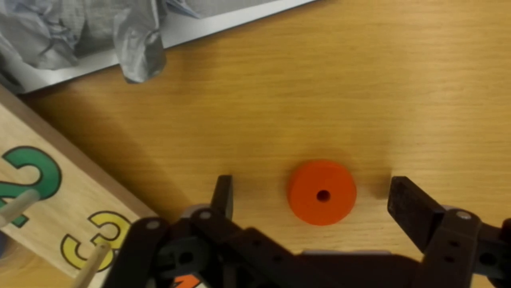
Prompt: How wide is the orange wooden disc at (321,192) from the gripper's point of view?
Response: 3.7 cm.

